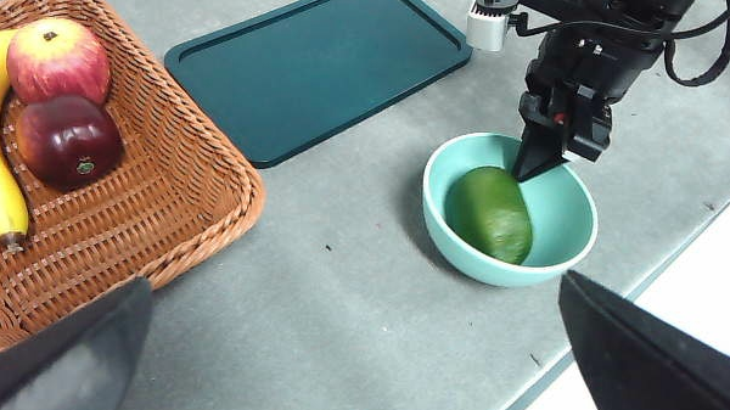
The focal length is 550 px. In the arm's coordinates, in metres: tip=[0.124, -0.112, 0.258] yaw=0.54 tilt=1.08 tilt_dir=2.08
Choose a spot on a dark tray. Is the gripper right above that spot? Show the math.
Dark tray: at (321, 62)
Spot straight below the gripper: below the picture
Gap right in the picture: about -0.020 m
Gap up in the picture: about 0.349 m
Picture right, in the arm's axes = (cos(yaw), sin(yaw)) = (cos(0.54), sin(0.54)) = (0.858, 0.514)
Picture up, in the arm's axes = (-sin(yaw), cos(yaw)) = (-0.514, 0.858)
Move = gap right * picture right + gap up * picture up = -0.020 * (0.858, 0.514) + 0.349 * (-0.514, 0.858) = (-0.197, 0.289) m
Target = tip + move = (0.124, -0.112) + (-0.197, 0.289) = (-0.073, 0.177) m
Distance to move = sqrt((-0.197)^2 + 0.289^2) = 0.350 m
Lined up (within 0.02 m)? 0.350 >= 0.02, so no
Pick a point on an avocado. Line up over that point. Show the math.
Avocado: at (490, 213)
Spot straight below the gripper: below the picture
Gap right in the picture: about 0.104 m
Gap up in the picture: about 0.166 m
Picture right, in the arm's axes = (cos(yaw), sin(yaw)) = (cos(0.54), sin(0.54)) = (0.858, 0.514)
Picture up, in the arm's axes = (-sin(yaw), cos(yaw)) = (-0.514, 0.858)
Move = gap right * picture right + gap up * picture up = 0.104 * (0.858, 0.514) + 0.166 * (-0.514, 0.858) = (0.004, 0.196) m
Target = tip + move = (0.124, -0.112) + (0.004, 0.196) = (0.128, 0.084) m
Distance to move = sqrt(0.004^2 + 0.196^2) = 0.196 m
Lined up to begin with (within 0.02 m)? 0.196 >= 0.02, so no
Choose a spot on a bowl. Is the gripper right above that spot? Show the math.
Bowl: at (472, 251)
Spot straight below the gripper: below the picture
Gap right in the picture: about 0.083 m
Gap up in the picture: about 0.127 m
Picture right, in the arm's axes = (cos(yaw), sin(yaw)) = (cos(0.54), sin(0.54)) = (0.858, 0.514)
Picture up, in the arm's axes = (-sin(yaw), cos(yaw)) = (-0.514, 0.858)
Move = gap right * picture right + gap up * picture up = 0.083 * (0.858, 0.514) + 0.127 * (-0.514, 0.858) = (0.006, 0.152) m
Target = tip + move = (0.124, -0.112) + (0.006, 0.152) = (0.130, 0.040) m
Distance to move = sqrt(0.006^2 + 0.152^2) = 0.152 m
Lined up (within 0.02 m)? 0.152 >= 0.02, so no
